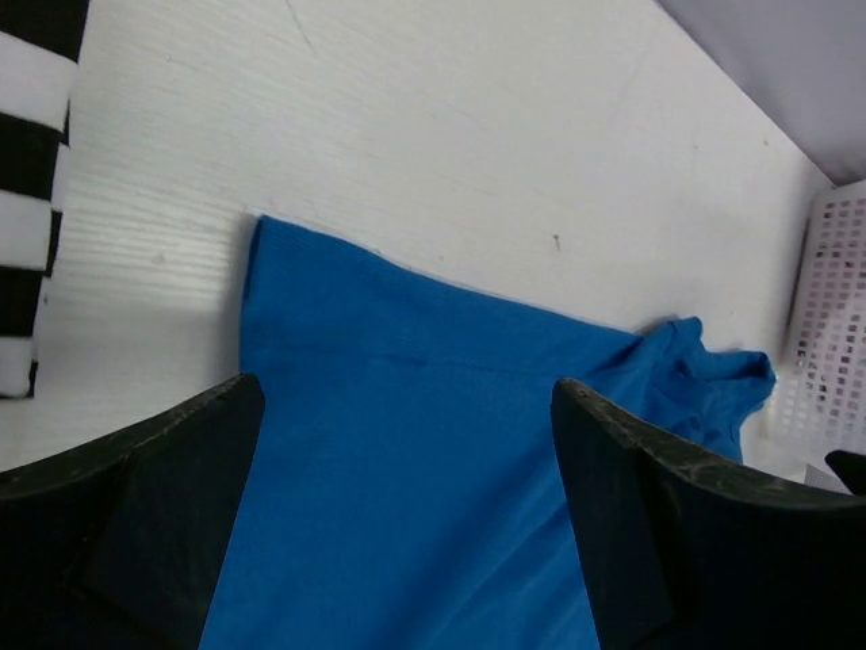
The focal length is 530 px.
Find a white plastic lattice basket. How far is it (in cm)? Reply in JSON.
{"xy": [822, 386], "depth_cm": 52.5}
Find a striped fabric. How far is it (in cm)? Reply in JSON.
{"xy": [41, 30], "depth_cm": 13.4}
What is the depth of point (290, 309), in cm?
21.5
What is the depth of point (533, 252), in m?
0.304
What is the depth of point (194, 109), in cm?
18.5
